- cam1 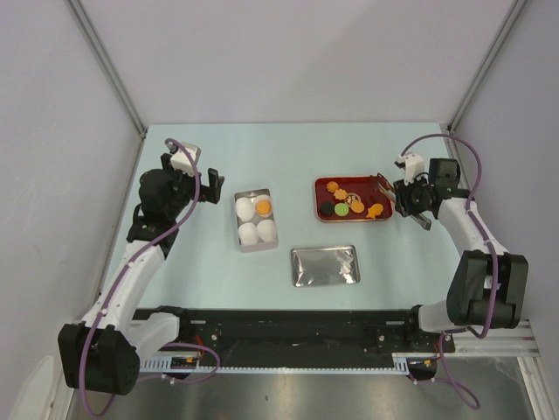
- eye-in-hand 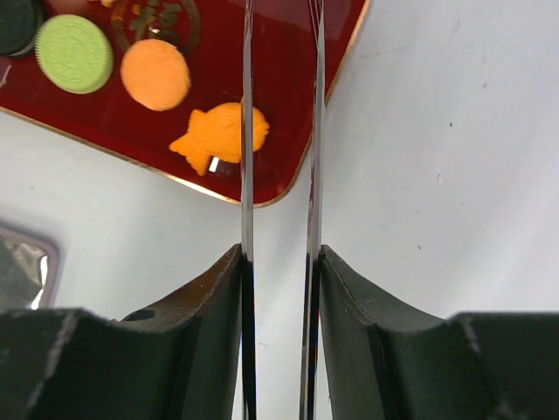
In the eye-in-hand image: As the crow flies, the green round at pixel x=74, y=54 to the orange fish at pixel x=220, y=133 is 4 inches.
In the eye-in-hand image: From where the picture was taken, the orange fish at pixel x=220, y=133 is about 8 inches away.
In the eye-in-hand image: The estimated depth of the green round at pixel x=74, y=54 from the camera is 8 inches.
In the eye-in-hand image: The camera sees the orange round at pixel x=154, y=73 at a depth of 8 inches.
